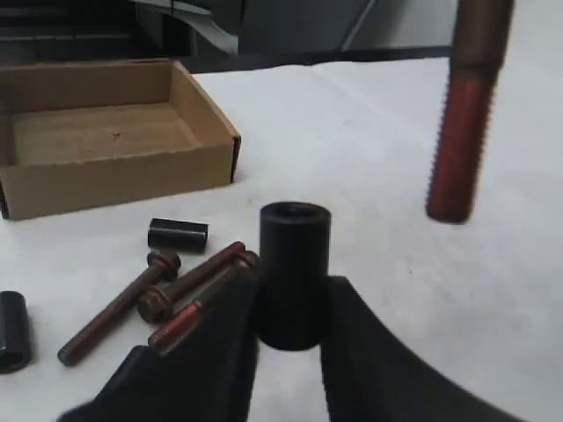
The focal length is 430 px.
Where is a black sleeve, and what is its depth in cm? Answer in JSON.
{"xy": [294, 263], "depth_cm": 10.2}
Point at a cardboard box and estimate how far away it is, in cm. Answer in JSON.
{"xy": [114, 180], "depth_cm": 28.2}
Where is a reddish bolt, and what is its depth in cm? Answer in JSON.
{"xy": [466, 114], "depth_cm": 8.7}
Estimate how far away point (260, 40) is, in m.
1.095
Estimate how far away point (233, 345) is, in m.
0.085
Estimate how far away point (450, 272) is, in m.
0.287
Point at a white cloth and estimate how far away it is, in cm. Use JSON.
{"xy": [369, 133], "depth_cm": 44.5}
